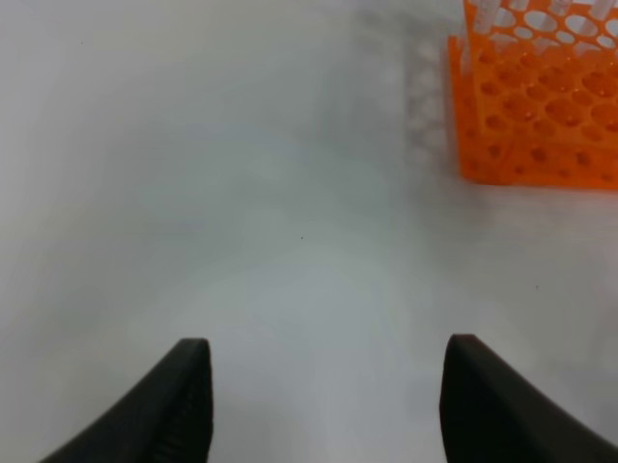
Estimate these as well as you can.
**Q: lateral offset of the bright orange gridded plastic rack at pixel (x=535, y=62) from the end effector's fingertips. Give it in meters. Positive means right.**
+0.178

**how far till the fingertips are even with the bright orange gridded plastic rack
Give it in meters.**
0.391

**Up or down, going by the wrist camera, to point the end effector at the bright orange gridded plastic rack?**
up

